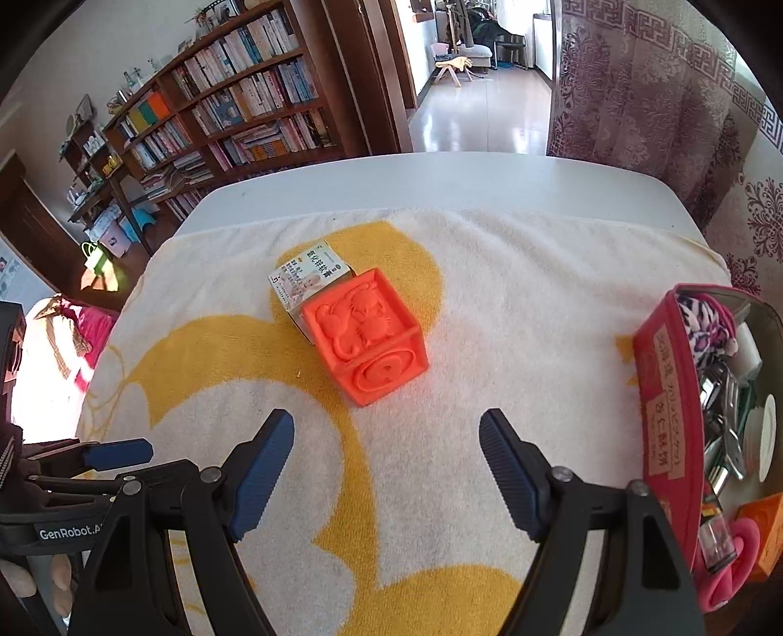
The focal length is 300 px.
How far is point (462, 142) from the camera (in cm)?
160.9
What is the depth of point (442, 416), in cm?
17.4
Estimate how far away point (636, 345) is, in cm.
15.6
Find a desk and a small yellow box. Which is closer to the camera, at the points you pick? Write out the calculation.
Desk: pixel (440, 181), depth ≈ 30.4 cm
Small yellow box: pixel (305, 282), depth ≈ 19.2 cm
Compare the depths: 19.2 < 30.4
Closer to the camera: small yellow box
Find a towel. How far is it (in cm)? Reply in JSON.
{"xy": [514, 313], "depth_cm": 19.8}
